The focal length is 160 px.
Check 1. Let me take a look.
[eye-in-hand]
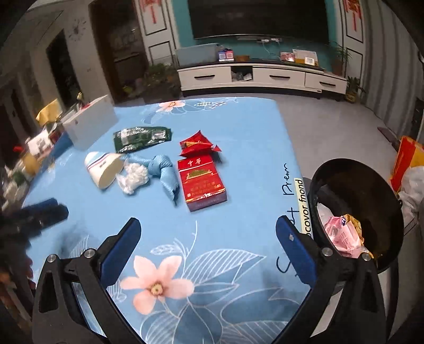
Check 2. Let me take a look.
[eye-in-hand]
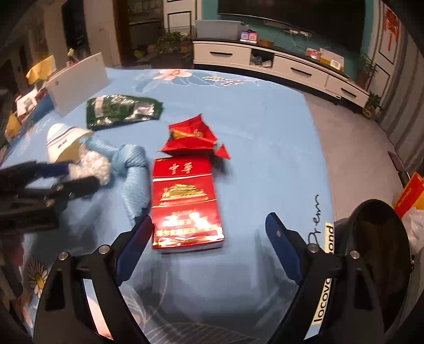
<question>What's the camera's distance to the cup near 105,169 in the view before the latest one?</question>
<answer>About 0.27 metres</answer>
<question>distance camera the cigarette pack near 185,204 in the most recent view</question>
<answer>About 0.13 metres</answer>
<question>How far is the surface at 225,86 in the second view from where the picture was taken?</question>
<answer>About 0.32 metres</answer>
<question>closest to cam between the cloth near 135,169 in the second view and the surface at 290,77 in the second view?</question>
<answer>The cloth near 135,169 in the second view</answer>
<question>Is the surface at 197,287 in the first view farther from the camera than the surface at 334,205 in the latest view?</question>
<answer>No</answer>
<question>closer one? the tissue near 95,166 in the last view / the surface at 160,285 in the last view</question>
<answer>The surface at 160,285 in the last view</answer>
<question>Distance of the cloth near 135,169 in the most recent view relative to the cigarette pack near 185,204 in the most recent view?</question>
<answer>About 0.07 metres</answer>
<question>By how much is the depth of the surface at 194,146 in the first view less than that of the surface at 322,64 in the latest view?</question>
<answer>0.81 metres</answer>
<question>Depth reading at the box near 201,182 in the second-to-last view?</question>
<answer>About 0.23 metres</answer>
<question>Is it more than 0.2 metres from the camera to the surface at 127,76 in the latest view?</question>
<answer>Yes</answer>
